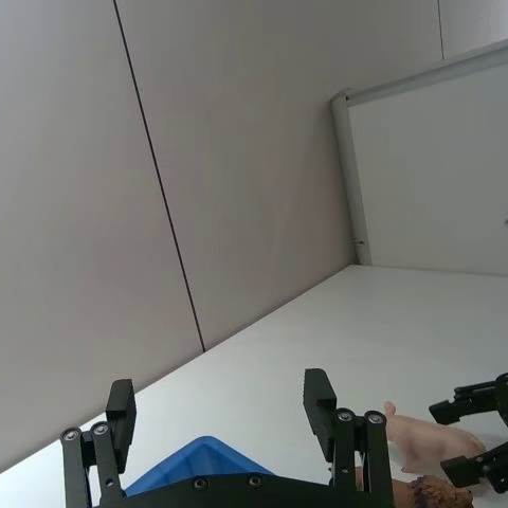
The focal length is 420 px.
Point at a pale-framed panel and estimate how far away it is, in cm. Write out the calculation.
Location: (449, 180)
Endpoints: (433, 70), (433, 269)
Span in pixels = 269 − 70 = 199 px
Real span ≈ 33.2 cm
Depth = focal length × real span / span in pixels = 420 × 33.2 / 199 = 70.1 cm
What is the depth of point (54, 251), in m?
0.52
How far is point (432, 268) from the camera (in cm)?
73.9
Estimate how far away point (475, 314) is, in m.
0.57
